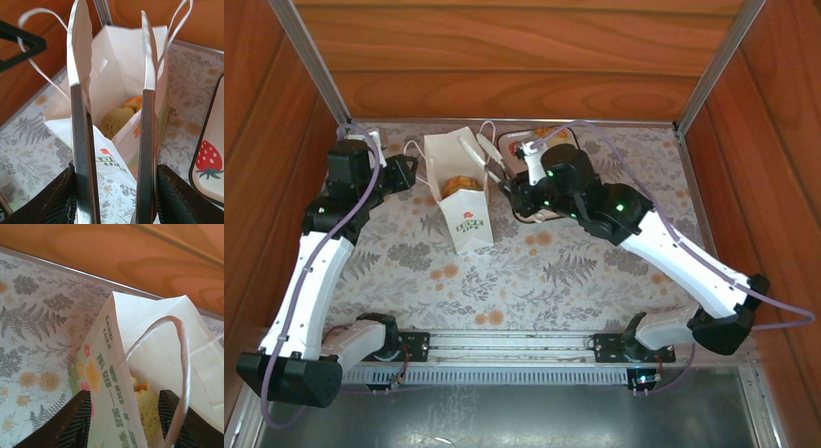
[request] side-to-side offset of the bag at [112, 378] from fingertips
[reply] Something like 1.3 centimeters to the left.
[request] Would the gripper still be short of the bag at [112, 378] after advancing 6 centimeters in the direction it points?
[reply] Yes.
